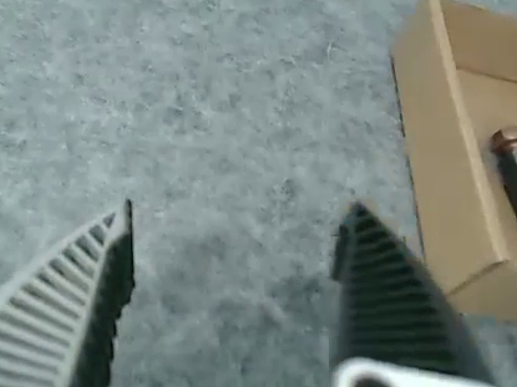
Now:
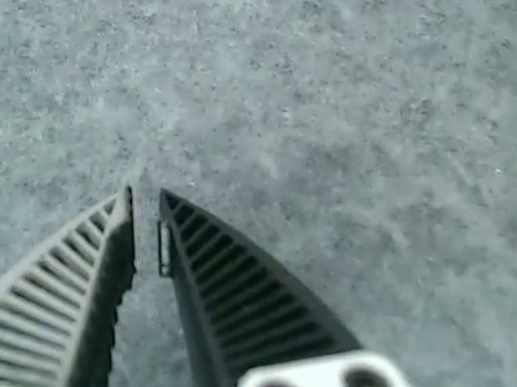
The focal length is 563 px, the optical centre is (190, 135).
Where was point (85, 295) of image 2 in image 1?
on the gripper
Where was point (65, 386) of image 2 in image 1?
on the gripper
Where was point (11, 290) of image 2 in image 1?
on the gripper
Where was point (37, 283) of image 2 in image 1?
on the gripper
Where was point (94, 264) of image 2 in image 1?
on the gripper
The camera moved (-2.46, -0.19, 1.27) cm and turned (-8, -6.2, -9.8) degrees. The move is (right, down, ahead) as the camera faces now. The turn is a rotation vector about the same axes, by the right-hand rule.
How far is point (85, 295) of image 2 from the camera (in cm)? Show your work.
In image 1: it moves with the camera, so can't triangulate
Estimated depth ≈ 9.7 cm
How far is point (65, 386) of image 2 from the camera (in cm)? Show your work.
In image 1: it moves with the camera, so can't triangulate
Estimated depth ≈ 8.0 cm
